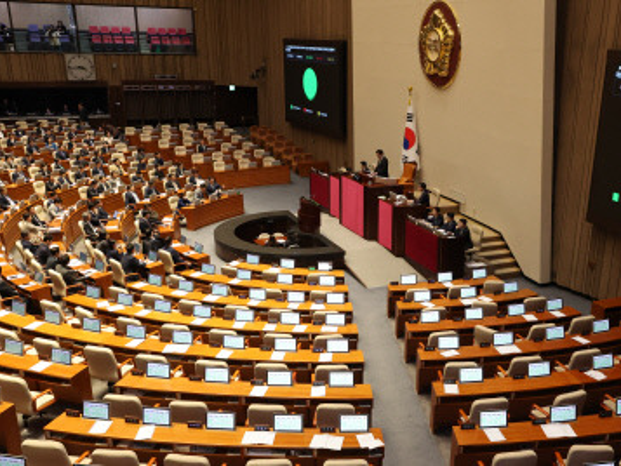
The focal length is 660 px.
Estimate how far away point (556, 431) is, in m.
6.898
